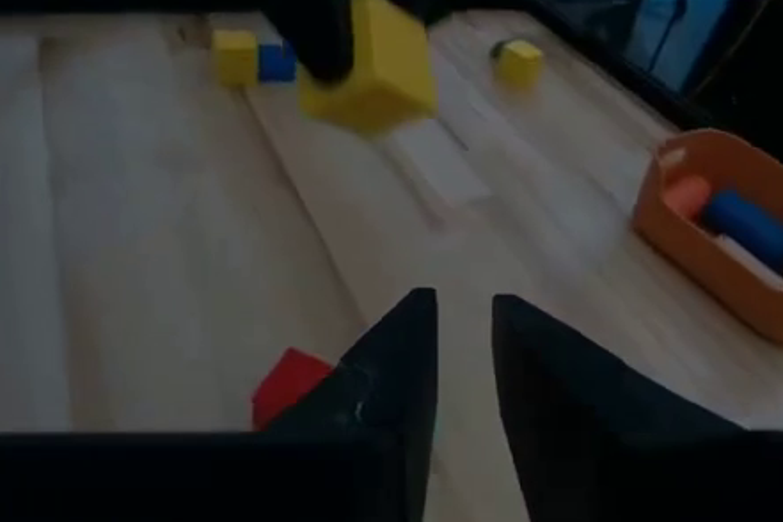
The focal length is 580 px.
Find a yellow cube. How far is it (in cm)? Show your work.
Pixel: (384, 96)
Edges: (344, 127), (416, 19)
Apparent span = sqrt((416 - 344)^2 + (127 - 19)^2) = 130 px
Real span: about 3.9 cm
Distance = focal length * real span / apparent span = 580 * 3.9 / 130 = 17.4 cm
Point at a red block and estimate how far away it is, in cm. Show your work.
Pixel: (300, 370)
Edges: (254, 410), (312, 357)
Apparent span = sqrt((312 - 254)^2 + (410 - 357)^2) = 79 px
Real span: about 3.1 cm
Distance = focal length * real span / apparent span = 580 * 3.1 / 79 = 22.8 cm
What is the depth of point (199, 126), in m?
0.413
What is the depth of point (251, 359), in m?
0.281
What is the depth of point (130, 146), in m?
0.382
